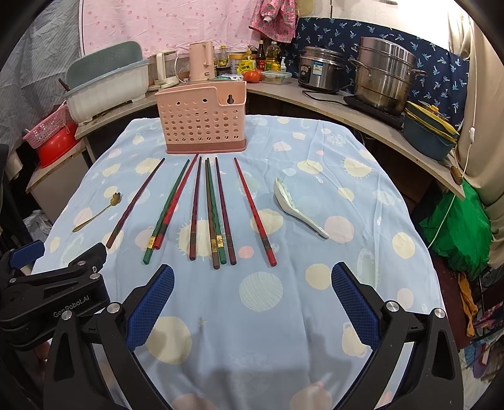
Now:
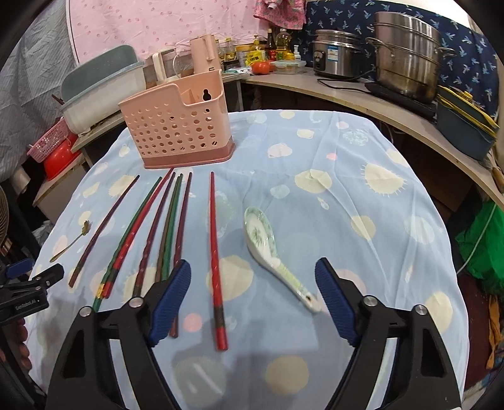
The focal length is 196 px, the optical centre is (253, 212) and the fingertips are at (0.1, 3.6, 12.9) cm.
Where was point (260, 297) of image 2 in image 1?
[290, 231]
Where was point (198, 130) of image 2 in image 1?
[225, 125]
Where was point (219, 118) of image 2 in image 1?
[242, 118]
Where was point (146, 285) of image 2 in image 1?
[200, 232]
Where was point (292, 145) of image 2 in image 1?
[291, 143]
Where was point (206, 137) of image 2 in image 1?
[230, 131]
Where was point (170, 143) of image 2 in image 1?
[199, 133]
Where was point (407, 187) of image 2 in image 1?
[373, 173]
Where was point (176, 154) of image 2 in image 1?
[202, 142]
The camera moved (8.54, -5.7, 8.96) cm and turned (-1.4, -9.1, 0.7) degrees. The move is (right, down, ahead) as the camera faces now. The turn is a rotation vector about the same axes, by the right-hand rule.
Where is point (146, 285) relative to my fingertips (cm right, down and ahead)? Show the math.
Match in image 1: (200, 232)
Lens distortion: too large to triangulate
Depth by eye ~ 17.7 cm
Right of the camera ~ -11.4 cm
Down from the camera ~ 7.9 cm
Offset = (right, down, depth) - fingertips = (-11.4, 7.9, 17.7) - (0.1, 3.6, 12.9) = (-11.5, 4.3, 4.8) cm
Would the fingertips close on that exact spot? no
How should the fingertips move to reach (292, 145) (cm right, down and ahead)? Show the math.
Match in image 1: (291, 143)
Lens distortion: small
Corrected for the turn = (291, 143) rotated by (1.4, 9.1, -0.7) degrees = (324, 134)
Parallax in x = 324 - 292 = 32 px
Pixels from centre = 324 - 253 = 71 px
Depth = (focal length * move right - pixels from centre * move ahead) / parallax = (196 * 8.54 - 71 * 8.96) / 32 = (1673.84 - 636.16) / 32 = 1037.68 / 32 = 32.4 cm
Right of the camera ~ 6.8 cm
Down from the camera ~ -11.7 cm
Offset = (right, down, depth) - fingertips = (6.8, -11.7, 32.4) - (0.1, 3.6, 12.9) = (6.7, -15.3, 19.5) cm
Would the fingertips close on that exact spot? no
